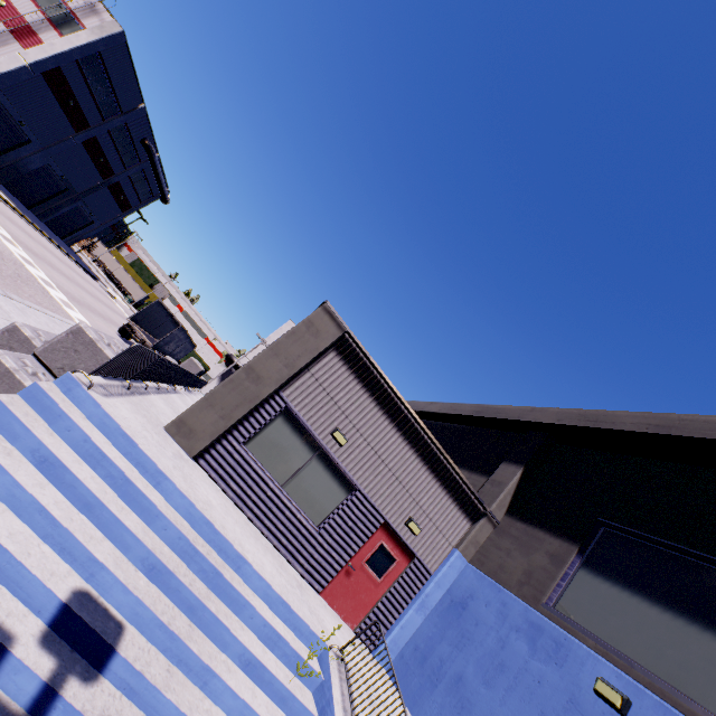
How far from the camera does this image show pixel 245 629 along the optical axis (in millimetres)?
5590

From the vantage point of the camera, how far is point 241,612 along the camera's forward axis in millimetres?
5676

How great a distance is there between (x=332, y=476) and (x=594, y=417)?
789 centimetres

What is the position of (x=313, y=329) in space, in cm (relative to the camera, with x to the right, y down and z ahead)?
(-118, -76, 958)

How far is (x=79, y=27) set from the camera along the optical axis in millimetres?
27594

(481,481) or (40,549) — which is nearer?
(40,549)

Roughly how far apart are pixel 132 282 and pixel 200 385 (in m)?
66.8

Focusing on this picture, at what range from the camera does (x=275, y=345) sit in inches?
362

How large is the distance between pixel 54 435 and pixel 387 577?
8.74 meters

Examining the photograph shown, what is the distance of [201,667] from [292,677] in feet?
6.30

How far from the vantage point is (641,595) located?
23.9 feet

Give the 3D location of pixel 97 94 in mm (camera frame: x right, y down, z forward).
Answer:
(-23148, -23447, 31859)

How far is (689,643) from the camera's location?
6273mm

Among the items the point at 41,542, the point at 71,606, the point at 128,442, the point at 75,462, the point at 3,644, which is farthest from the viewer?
the point at 128,442

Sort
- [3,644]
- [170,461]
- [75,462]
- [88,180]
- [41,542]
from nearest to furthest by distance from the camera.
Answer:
[3,644] < [41,542] < [75,462] < [170,461] < [88,180]

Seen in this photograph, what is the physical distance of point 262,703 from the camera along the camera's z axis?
500cm

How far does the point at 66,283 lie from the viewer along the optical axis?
24516mm

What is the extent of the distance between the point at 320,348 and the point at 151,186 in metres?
51.7

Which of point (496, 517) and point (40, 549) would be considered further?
point (496, 517)

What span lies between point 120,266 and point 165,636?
91.0 meters

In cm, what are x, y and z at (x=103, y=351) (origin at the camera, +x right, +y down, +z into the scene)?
(-490, -12, 689)

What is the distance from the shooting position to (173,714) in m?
4.00

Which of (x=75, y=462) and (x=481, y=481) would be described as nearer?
(x=75, y=462)
